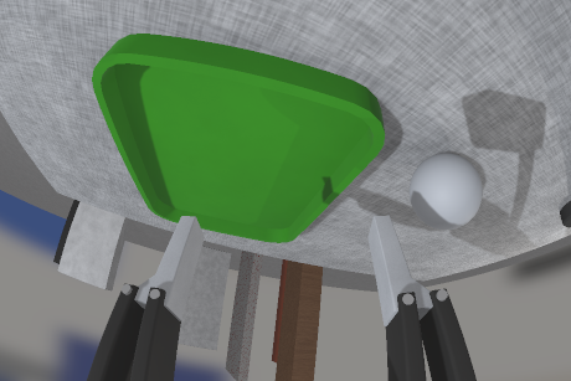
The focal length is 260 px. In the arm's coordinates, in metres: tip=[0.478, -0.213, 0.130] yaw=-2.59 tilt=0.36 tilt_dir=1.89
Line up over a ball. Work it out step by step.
Ball: pixel (446, 191)
Going straight down, the gripper lands at: (296, 121)
Gap right in the picture ≈ 0.099 m
Gap up in the picture ≈ -0.011 m
Picture right, in the arm's axes = (cos(yaw), sin(yaw)) = (cos(-2.59), sin(-2.59)) = (-0.852, -0.524)
Picture up, in the arm's axes = (-sin(yaw), cos(yaw)) = (0.524, -0.852)
Move = gap right × picture right + gap up × picture up = 0.099 × (-0.852, -0.524) + (-0.011) × (0.524, -0.852) = (-0.090, -0.043) m
Target = tip + move = (0.478, -0.213) + (-0.090, -0.043) = (0.388, -0.256) m
Distance to move = √((-0.090)² + (-0.043)²) = 0.100 m
Lined up to begin with (within 0.02 m)? 0.100 ≥ 0.02, so no
